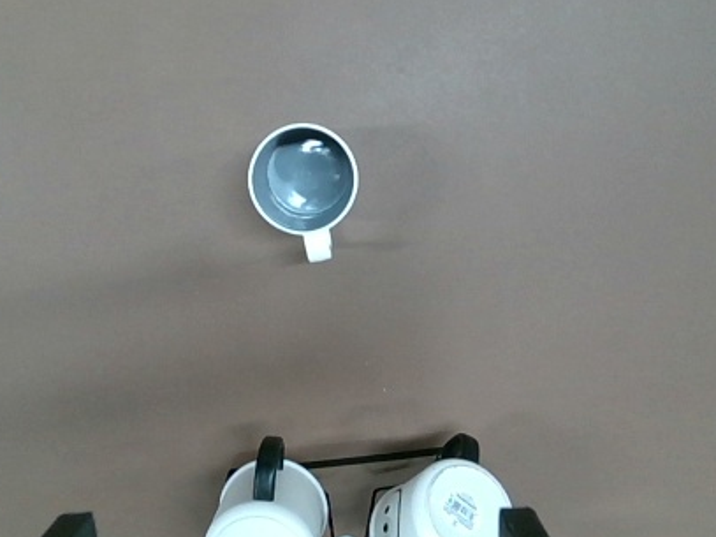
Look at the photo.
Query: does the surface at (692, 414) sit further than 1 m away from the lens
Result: no
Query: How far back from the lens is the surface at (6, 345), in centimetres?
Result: 62.7
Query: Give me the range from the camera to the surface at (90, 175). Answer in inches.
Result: 23.6
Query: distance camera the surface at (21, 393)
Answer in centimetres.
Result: 63.6
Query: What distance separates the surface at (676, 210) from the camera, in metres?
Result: 0.611
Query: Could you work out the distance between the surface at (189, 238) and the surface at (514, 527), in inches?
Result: 20.2
